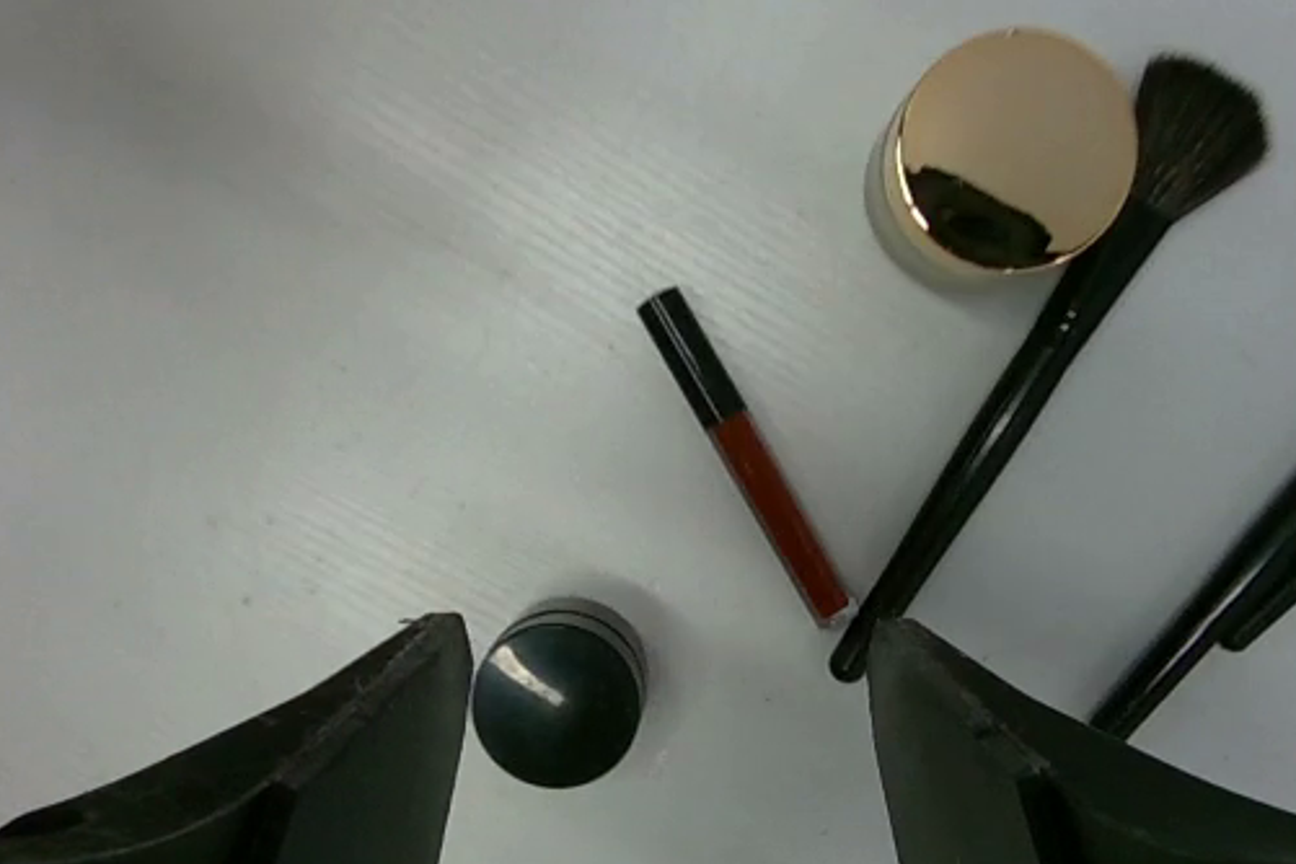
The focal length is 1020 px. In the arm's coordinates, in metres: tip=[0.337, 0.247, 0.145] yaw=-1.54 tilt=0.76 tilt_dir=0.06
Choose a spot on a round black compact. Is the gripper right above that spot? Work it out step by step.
Round black compact: at (557, 694)
Where the gripper would land: (688, 518)
Error right in the image ≈ -0.032 m
Error up in the image ≈ -0.041 m
Image right, in the arm's axes = (cos(yaw), sin(yaw)) = (cos(-1.54), sin(-1.54)) = (0.031, -1.000)
Image up, in the arm's axes = (-sin(yaw), cos(yaw)) = (1.000, 0.031)
Move = error right * image right + error up * image up = -0.032 * (0.031, -1.000) + (-0.041) * (1.000, 0.031) = (-0.042, 0.031) m
Target = tip + move = (0.337, 0.247) + (-0.042, 0.031) = (0.295, 0.278) m
Distance to move = sqrt((-0.042)^2 + 0.031^2) = 0.052 m
Lined up (within 0.02 m)? 0.052 >= 0.02, so no
